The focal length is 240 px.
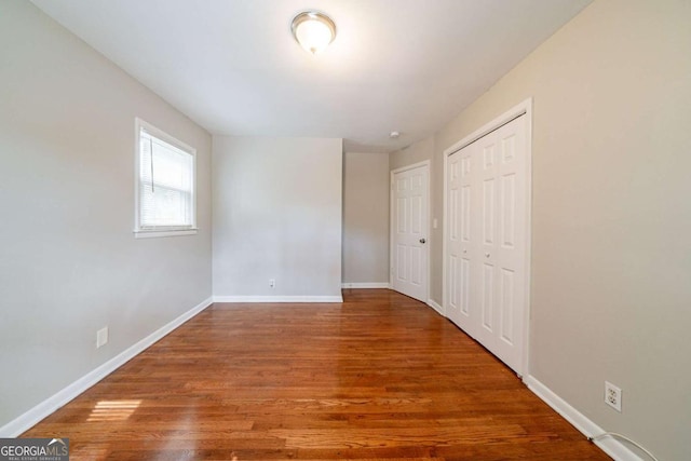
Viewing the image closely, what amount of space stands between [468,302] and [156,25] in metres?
3.42

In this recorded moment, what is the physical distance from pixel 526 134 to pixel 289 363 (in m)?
2.58

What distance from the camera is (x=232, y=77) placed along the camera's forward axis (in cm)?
208

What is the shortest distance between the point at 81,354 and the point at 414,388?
232 centimetres

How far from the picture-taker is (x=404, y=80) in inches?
82.7

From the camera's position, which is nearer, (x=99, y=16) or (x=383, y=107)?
(x=99, y=16)

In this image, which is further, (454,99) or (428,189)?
(428,189)

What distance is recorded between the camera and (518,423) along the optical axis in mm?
1443

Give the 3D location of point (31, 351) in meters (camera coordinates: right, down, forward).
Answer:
(-1.79, 0.69, 1.40)

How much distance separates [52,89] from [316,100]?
6.08 ft

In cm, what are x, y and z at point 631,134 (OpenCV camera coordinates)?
(137, -46, 118)

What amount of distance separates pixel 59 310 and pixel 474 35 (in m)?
3.19

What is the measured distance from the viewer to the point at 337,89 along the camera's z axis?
2.25 metres

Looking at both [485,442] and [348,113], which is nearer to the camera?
[485,442]

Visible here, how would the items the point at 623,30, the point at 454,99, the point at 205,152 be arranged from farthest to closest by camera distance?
1. the point at 205,152
2. the point at 454,99
3. the point at 623,30

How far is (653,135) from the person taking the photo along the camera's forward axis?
110 cm

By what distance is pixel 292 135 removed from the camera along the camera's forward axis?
3.52m

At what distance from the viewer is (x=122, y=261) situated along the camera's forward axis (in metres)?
2.02

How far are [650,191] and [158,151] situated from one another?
3.62 meters

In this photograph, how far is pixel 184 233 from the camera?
9.46ft

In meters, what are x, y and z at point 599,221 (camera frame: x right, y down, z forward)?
(1.37, -0.05, 1.32)

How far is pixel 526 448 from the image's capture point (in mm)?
1283

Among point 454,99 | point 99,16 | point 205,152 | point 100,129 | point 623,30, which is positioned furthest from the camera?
point 205,152
